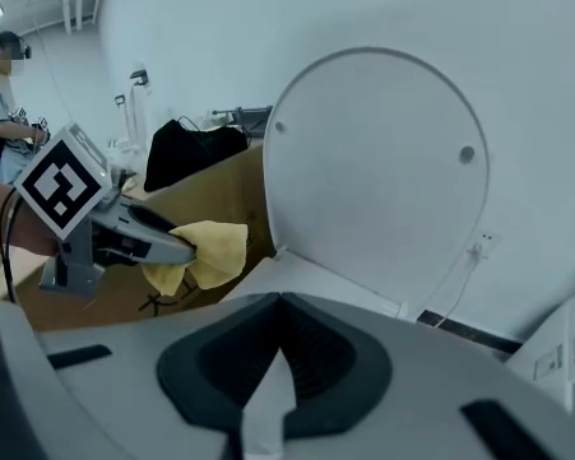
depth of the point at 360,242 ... 12.7 inches
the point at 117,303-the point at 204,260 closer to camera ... the point at 204,260
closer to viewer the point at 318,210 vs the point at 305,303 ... the point at 305,303
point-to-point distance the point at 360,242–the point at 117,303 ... 19.1 inches
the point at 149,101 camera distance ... 34.6 inches
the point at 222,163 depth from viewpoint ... 15.3 inches
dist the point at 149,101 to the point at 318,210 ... 51.6 inches
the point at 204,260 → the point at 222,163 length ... 9.8 inches
